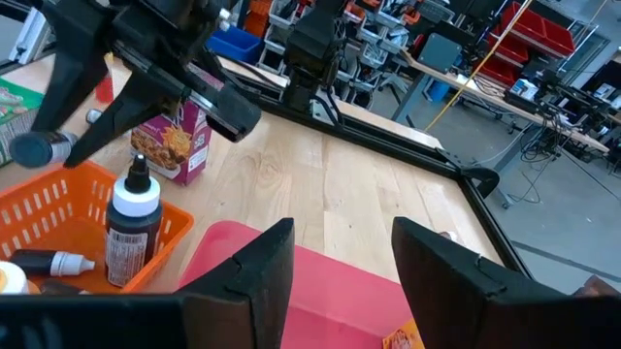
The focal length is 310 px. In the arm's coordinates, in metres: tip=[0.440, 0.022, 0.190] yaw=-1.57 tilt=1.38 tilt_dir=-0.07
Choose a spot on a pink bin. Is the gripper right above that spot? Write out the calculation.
Pink bin: pixel (310, 290)
Going straight down, the gripper lands: below the picture
Gap right in the picture ≈ 0.046 m
Gap up in the picture ≈ 0.100 m
Picture right, in the arm's axes = (cos(yaw), sin(yaw)) = (cos(-1.57), sin(-1.57)) = (0.001, -1.000)
Picture up, in the arm's axes = (-sin(yaw), cos(yaw)) = (1.000, 0.001)
Move = gap right * picture right + gap up * picture up = 0.046 * (0.001, -1.000) + 0.100 * (1.000, 0.001) = (0.100, -0.046) m
New position = tip + move = (0.440, 0.022) + (0.100, -0.046) = (0.540, -0.024) m
Length of the move = sqrt(0.100^2 + (-0.046)^2) = 0.110 m
Lined up (within 0.02 m)? 0.110 >= 0.02, so no
